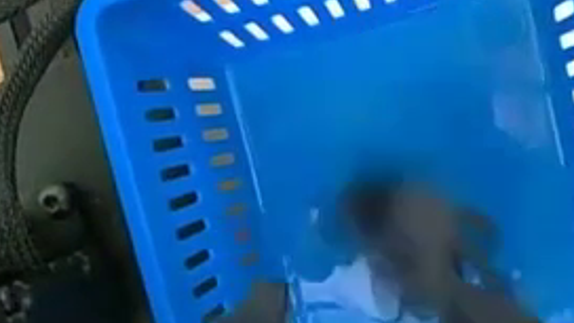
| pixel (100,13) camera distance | 0.146 m. |
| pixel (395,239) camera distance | 0.193 m. |
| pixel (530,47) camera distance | 0.181 m. |
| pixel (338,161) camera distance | 0.194 m. |
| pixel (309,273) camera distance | 0.199 m. |
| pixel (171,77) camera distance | 0.171 m. |
